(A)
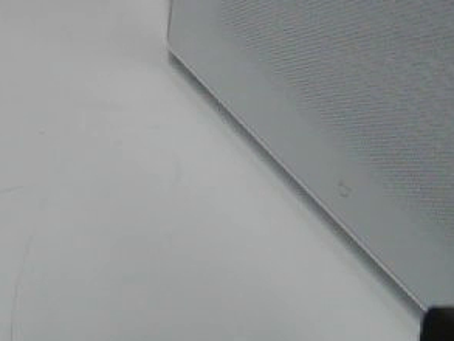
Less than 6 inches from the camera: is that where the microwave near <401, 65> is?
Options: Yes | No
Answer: No
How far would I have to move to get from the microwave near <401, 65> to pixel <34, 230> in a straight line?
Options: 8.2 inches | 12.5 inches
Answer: 8.2 inches
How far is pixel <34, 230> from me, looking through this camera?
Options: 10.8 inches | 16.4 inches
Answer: 16.4 inches
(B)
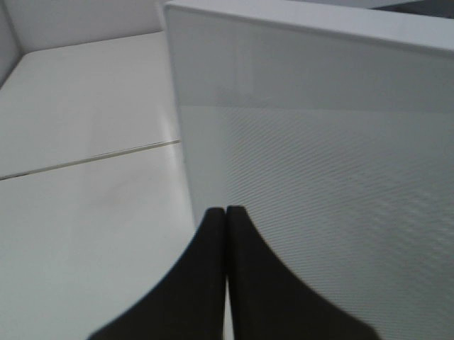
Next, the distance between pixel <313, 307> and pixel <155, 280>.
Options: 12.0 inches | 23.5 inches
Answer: 12.0 inches
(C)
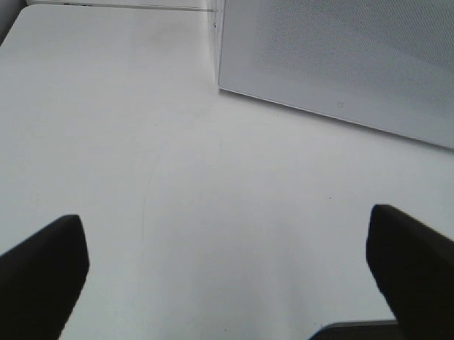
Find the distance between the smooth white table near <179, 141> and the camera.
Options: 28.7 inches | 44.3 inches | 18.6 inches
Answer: 18.6 inches
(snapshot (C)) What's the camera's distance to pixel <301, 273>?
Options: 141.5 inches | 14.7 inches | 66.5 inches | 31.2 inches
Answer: 14.7 inches
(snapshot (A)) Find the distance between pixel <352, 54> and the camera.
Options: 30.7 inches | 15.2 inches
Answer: 15.2 inches
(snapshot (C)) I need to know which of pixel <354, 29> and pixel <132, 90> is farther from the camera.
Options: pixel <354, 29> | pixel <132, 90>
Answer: pixel <132, 90>
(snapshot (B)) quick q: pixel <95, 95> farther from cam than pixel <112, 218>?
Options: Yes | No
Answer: Yes
